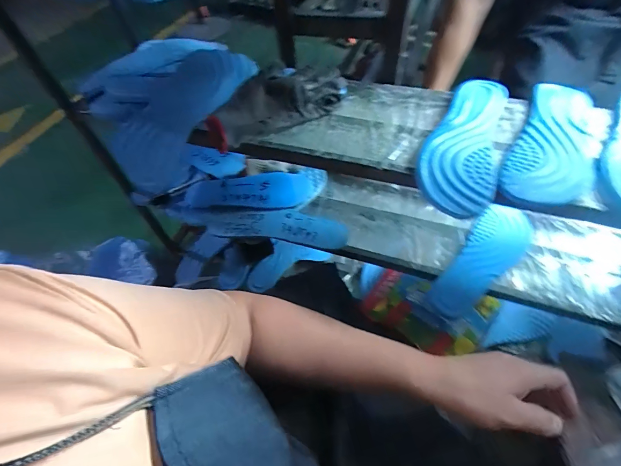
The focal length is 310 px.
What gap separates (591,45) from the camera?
2.091 feet

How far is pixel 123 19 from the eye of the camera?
30.5 cm

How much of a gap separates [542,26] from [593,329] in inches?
24.50

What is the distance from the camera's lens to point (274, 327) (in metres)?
0.344

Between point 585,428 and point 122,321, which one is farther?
point 585,428

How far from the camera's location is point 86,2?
279 millimetres

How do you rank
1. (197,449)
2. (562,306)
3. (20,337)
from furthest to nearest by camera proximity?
(562,306), (197,449), (20,337)

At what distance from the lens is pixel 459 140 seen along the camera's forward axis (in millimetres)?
390

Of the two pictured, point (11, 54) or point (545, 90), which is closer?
point (545, 90)

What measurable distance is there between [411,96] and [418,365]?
1.186ft

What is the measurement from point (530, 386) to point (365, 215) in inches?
13.77

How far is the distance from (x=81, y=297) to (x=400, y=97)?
446mm

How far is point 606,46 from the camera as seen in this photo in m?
0.631

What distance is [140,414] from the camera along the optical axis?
0.607ft

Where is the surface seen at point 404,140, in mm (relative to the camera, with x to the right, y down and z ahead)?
(122, -120, 404)

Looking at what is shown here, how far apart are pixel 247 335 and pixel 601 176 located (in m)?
0.416

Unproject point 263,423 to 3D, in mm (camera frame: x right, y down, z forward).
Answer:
(-36, 146, 238)

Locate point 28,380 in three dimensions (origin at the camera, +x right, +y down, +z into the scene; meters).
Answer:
(-0.138, 0.073, 0.153)

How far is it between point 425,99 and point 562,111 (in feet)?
0.551

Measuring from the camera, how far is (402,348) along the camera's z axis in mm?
323

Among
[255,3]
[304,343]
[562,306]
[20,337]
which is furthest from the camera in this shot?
[562,306]

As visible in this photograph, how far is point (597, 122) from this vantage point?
381mm

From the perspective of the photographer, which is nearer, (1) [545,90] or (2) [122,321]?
(2) [122,321]
